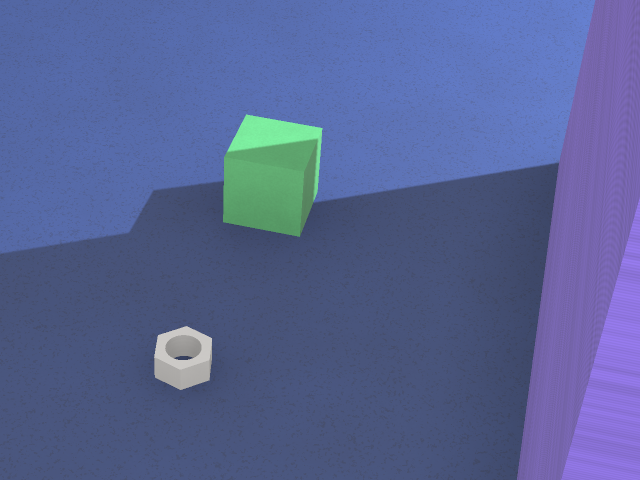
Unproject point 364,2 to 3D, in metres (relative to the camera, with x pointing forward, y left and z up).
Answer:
(0.665, -0.024, 0.128)

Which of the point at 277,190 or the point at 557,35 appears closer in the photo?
the point at 277,190

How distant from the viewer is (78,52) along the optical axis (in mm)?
606

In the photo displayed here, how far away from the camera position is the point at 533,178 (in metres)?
0.55

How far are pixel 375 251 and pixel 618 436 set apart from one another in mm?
264

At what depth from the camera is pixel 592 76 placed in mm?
418

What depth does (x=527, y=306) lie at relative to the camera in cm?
47.7

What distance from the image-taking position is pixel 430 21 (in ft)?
2.14

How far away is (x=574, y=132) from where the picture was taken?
46.8 centimetres

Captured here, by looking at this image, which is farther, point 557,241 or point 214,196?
point 214,196

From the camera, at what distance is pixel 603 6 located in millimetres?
434

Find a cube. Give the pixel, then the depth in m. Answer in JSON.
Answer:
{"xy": [271, 175], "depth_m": 0.487}

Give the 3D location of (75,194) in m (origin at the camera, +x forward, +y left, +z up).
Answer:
(0.515, 0.102, 0.019)

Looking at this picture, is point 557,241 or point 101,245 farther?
point 101,245

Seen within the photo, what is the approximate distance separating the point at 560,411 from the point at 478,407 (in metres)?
0.15

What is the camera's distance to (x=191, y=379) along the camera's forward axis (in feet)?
1.41

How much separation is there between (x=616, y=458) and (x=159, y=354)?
219mm

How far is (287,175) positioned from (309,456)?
123mm
